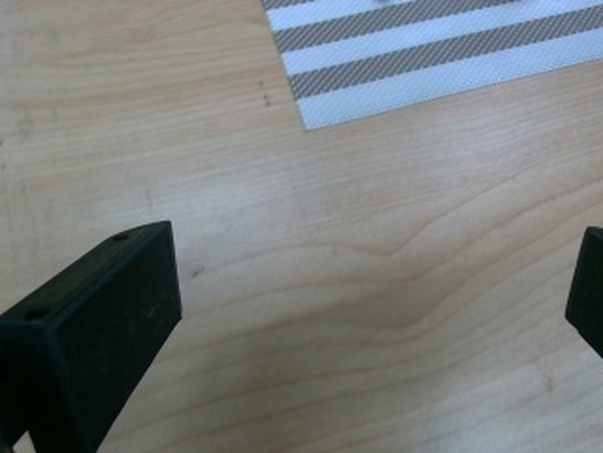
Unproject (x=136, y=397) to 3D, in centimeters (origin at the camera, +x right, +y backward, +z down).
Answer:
(-5.1, -13.1, 5.3)

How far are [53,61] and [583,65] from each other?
215 millimetres

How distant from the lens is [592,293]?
7.9 centimetres

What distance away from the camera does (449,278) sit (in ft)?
0.451

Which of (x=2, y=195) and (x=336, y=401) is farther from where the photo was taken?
(x=2, y=195)

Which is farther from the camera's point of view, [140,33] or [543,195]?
[140,33]

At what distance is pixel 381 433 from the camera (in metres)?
0.124

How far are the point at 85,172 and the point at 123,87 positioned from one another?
3.7cm

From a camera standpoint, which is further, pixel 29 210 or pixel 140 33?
pixel 140 33

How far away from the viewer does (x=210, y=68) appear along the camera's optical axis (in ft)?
0.544

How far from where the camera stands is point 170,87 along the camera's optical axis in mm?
164

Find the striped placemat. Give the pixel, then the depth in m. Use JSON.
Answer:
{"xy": [502, 57], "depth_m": 0.163}

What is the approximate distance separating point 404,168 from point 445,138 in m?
0.021

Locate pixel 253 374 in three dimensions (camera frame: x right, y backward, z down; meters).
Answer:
(-0.015, -0.131, 0.047)

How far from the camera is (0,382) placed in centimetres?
6.0

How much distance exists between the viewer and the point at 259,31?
17.1 cm

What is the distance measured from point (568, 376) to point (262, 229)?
113 mm

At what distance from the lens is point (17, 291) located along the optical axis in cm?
14.2
